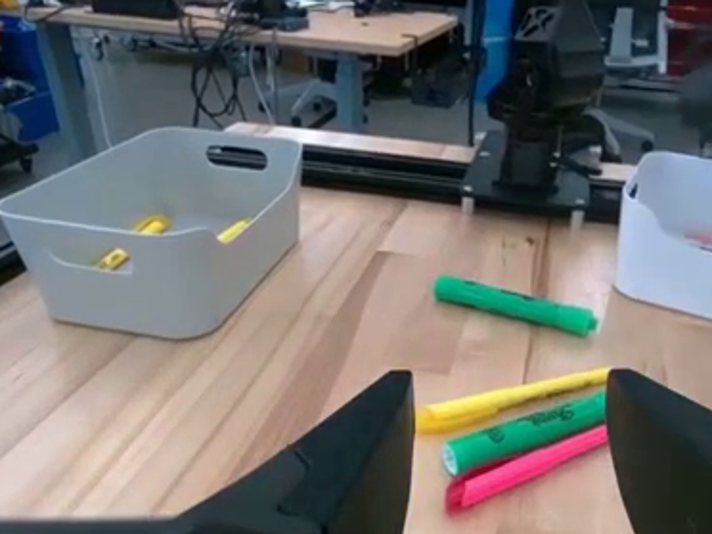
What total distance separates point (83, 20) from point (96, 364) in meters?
2.024

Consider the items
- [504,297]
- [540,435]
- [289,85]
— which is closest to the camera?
[540,435]

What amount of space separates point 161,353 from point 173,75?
12.465 feet

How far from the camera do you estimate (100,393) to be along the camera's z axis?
1.280 feet

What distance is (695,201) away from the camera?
52.4 centimetres

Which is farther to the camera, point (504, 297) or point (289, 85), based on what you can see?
point (289, 85)

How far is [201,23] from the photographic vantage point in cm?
195.6

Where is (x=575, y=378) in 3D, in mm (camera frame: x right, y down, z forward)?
(138, 70, 373)

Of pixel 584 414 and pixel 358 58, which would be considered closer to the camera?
pixel 584 414

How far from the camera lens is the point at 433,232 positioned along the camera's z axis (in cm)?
56.9

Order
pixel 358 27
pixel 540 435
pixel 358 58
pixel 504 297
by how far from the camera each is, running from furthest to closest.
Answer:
pixel 358 58
pixel 358 27
pixel 504 297
pixel 540 435

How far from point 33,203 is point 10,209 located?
0.072 feet

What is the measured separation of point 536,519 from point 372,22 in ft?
6.845

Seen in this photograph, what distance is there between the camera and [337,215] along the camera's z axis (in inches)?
23.85

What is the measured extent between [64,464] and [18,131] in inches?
122.60

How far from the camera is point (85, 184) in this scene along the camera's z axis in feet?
1.648

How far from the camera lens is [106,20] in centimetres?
210.2

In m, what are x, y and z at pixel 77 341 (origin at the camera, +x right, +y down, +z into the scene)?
(-0.179, 0.050, 0.437)

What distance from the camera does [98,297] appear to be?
429mm

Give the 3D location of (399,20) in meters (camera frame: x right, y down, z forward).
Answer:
(0.159, -0.863, 2.208)

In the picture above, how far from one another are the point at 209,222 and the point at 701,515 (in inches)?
21.66

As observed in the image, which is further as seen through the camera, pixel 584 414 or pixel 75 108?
pixel 75 108

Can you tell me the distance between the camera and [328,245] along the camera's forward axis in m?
0.550
